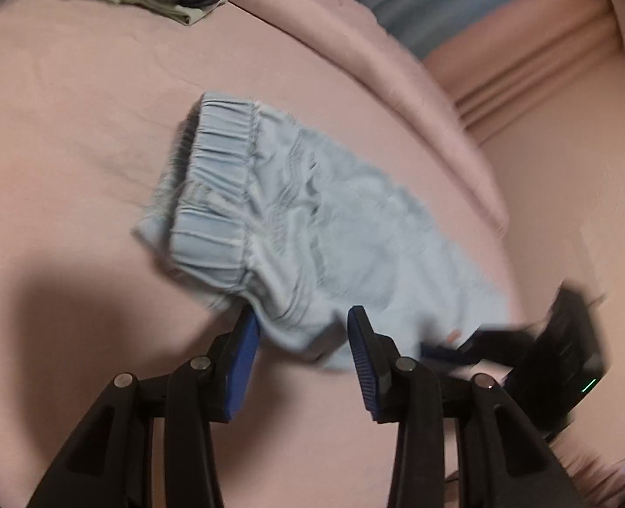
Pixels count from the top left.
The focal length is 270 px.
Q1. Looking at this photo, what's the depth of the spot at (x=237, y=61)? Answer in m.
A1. The depth is 0.226 m.

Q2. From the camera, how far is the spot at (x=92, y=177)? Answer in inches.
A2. About 4.4 in.

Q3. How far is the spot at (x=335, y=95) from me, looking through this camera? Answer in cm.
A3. The depth is 34.5 cm.

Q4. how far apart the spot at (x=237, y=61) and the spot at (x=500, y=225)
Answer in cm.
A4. 96.2 cm

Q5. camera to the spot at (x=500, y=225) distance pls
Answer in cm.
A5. Close to 80.2 cm.

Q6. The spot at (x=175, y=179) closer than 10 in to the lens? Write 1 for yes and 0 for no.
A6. 1

